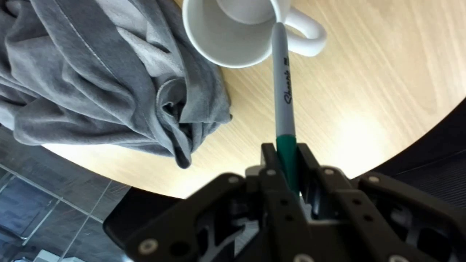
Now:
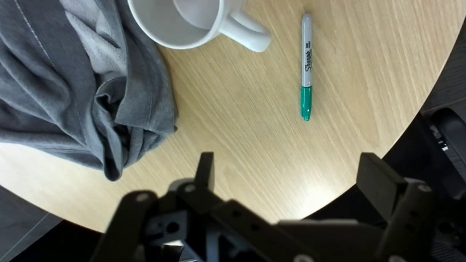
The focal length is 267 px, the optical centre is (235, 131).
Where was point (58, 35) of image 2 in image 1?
[115, 51]
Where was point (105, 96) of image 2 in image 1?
[169, 104]
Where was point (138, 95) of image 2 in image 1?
[197, 98]
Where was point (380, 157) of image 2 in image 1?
[437, 122]
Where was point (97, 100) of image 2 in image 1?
[162, 107]
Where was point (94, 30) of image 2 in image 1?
[144, 39]
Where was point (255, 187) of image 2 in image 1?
hidden
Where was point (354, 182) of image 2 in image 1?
[408, 145]
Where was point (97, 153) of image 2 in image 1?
[166, 145]
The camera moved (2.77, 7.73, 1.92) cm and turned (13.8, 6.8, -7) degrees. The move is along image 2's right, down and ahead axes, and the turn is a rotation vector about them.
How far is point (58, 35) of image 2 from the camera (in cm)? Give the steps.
Same point in image 1: (115, 51)
Lens distortion: small
With the camera's turn undone = (115, 51) rotated by (-13.8, -6.8, 7) degrees = (89, 99)
Parallax in y = 99 − 35 = 64 px
Pixels from centre = 99 − 131 = -32 px
Depth = (focal length × move down − pixels from centre × move ahead) ÷ parallax = (267 × 7.73 − (-32) × 1.92) ÷ 64 = (2063.91 − (-61.44)) ÷ 64 = 2125.35 ÷ 64 = 33.2 cm
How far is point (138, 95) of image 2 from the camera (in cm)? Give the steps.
Same point in image 1: (197, 98)
Lens distortion: small
With the camera's turn undone = (197, 98) rotated by (-13.8, -6.8, 7) degrees = (165, 156)
Parallax in y = 156 − 95 = 61 px
Pixels from centre = 156 − 131 = 25 px
Depth = (focal length × move down − pixels from centre × move ahead) ÷ parallax = (267 × 7.73 − 25 × 1.92) ÷ 61 = (2063.91 − 48) ÷ 61 = 2015.91 ÷ 61 = 33.0 cm
